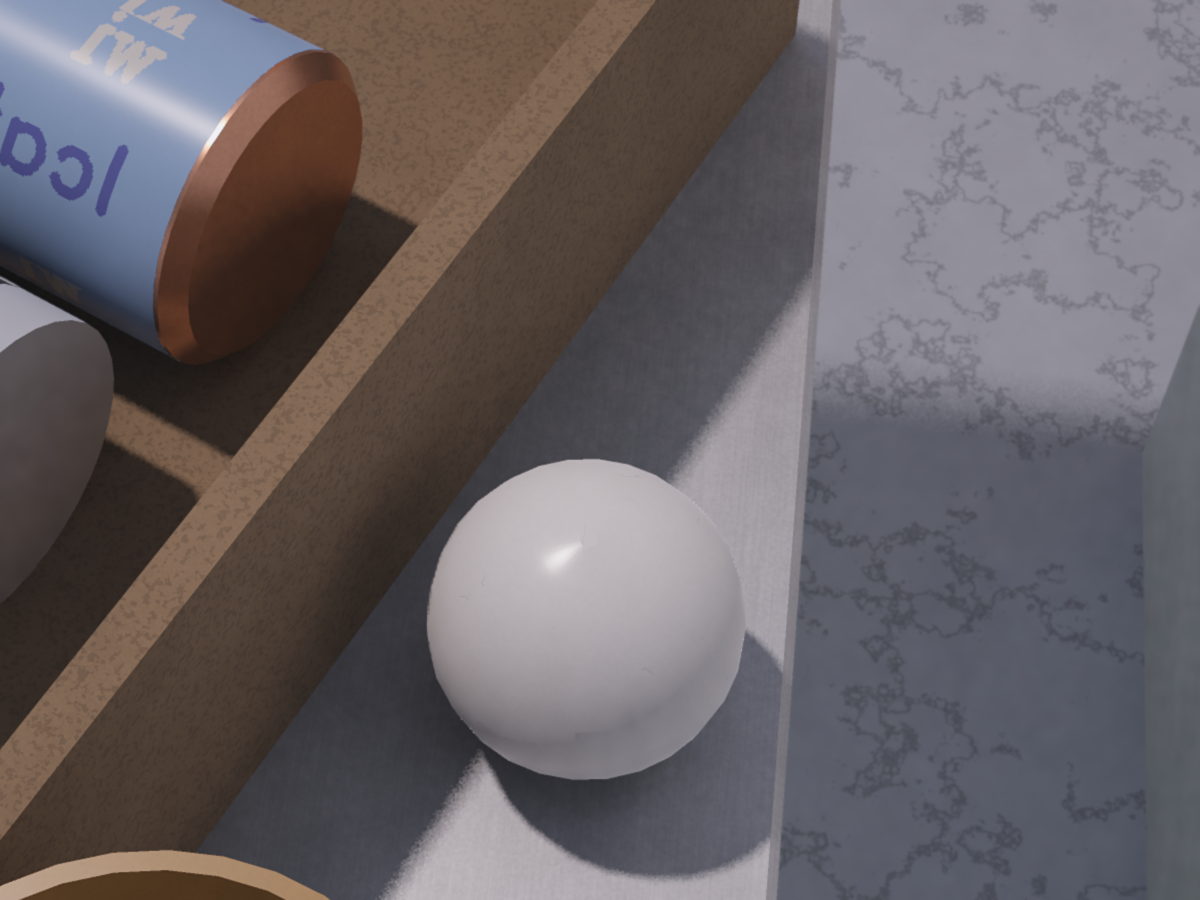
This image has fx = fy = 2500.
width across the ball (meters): 0.06
